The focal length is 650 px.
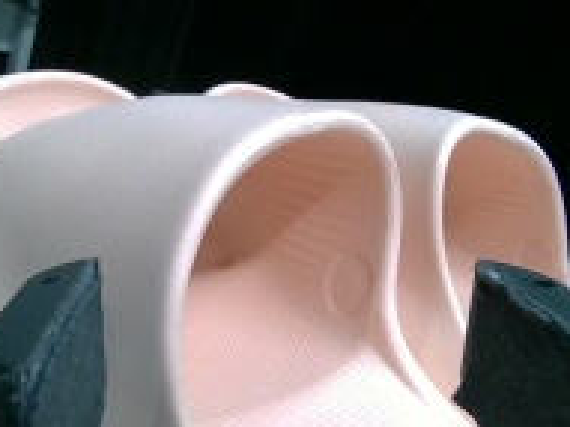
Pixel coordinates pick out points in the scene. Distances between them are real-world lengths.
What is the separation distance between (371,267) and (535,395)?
0.279 feet

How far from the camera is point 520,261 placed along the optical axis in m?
0.25

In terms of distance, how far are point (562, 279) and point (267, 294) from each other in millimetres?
120

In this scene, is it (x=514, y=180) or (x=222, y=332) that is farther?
(x=514, y=180)

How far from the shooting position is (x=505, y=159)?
0.23 metres

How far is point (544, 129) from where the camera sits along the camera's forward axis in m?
1.30

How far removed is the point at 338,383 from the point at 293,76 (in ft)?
5.10

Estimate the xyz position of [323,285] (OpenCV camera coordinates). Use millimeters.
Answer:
(10, 20, 182)

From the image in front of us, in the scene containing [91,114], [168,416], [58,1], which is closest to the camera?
[168,416]

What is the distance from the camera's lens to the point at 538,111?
1.31 metres

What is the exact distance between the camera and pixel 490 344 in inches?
3.90

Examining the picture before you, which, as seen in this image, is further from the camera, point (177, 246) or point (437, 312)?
point (437, 312)

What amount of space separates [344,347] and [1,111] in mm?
126

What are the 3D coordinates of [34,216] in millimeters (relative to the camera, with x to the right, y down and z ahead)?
(-54, 1, 137)

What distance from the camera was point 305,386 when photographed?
0.513 feet

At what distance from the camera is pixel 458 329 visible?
7.45 inches

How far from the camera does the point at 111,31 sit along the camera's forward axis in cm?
236.5

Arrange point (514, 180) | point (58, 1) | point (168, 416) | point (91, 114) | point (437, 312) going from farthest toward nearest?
1. point (58, 1)
2. point (514, 180)
3. point (437, 312)
4. point (91, 114)
5. point (168, 416)

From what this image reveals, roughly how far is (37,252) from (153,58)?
8.355 ft

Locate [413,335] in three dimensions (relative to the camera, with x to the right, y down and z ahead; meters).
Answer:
(0.037, 0.036, 0.190)

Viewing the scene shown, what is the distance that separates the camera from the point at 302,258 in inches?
7.45

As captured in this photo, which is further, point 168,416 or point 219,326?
point 219,326
